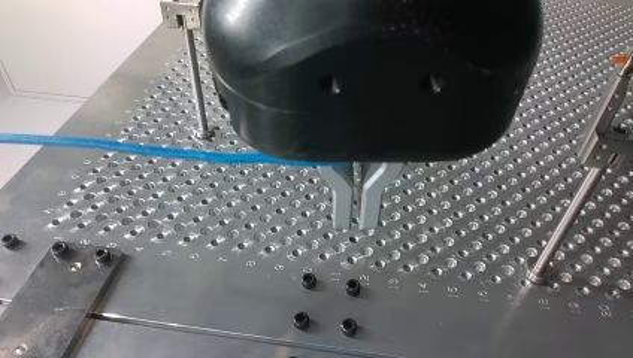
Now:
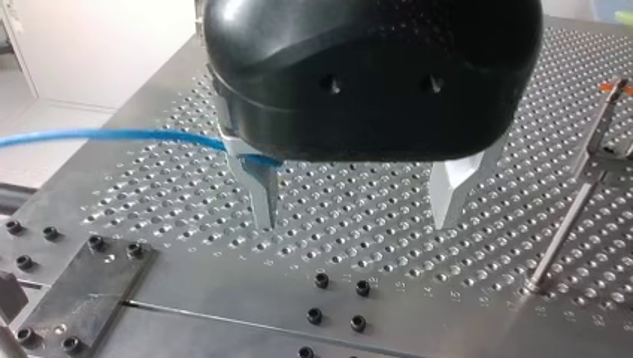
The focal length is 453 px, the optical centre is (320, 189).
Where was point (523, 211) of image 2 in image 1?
[521, 194]
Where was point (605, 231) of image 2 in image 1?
[608, 214]
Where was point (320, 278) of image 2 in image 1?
[307, 278]
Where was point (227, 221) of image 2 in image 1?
[205, 219]
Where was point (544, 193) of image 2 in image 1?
[542, 174]
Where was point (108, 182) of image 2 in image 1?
[74, 181]
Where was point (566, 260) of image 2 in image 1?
[568, 246]
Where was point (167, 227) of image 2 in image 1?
[139, 229]
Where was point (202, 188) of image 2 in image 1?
[176, 184]
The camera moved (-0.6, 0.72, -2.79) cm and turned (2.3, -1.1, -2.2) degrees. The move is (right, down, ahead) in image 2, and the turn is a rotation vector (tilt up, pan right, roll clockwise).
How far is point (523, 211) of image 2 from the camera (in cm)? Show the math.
Match in image 1: (521, 194)
Lens distortion: small
Without the rotation = (521, 194) rotated by (-2.3, 1.1, 2.2) degrees = (531, 220)
Shift in y = 220 - 211 = 9 px, too small to triangulate
Estimated depth ≈ 40.8 cm
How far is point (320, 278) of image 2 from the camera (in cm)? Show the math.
Match in image 1: (307, 278)
Lens distortion: small
Without the rotation = (307, 278) rotated by (-2.3, 1.1, 2.2) degrees = (312, 297)
Shift in y = 297 - 278 = 19 px
Pixels from centre = 297 - 189 = 108 px
Depth = (focal length * move down - pixels from centre * move ahead) / shift = (453 * 0.72 - 108 * (-2.79)) / 19 = (326.16 - (-301.32)) / 19 = 627.48 / 19 = 33.0 cm
